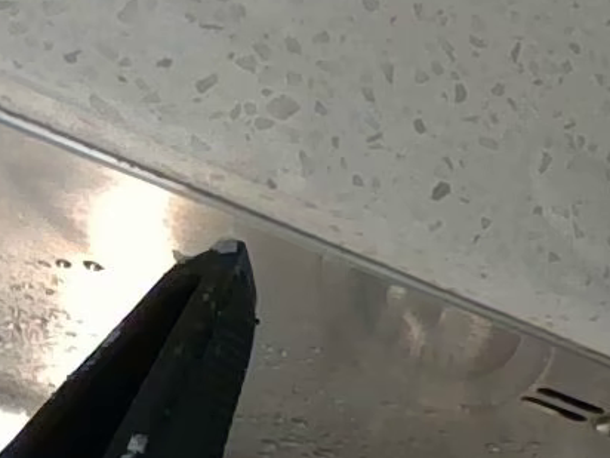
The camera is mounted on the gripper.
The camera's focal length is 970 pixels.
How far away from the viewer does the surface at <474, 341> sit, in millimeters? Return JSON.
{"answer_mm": 207}
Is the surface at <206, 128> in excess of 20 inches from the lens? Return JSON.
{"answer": false}
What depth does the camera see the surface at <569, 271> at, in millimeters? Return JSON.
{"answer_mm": 193}
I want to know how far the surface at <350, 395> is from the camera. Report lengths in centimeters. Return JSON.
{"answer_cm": 26.4}
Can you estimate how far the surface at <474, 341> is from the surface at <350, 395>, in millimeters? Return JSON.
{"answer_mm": 65}
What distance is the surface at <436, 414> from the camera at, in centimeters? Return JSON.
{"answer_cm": 25.6}
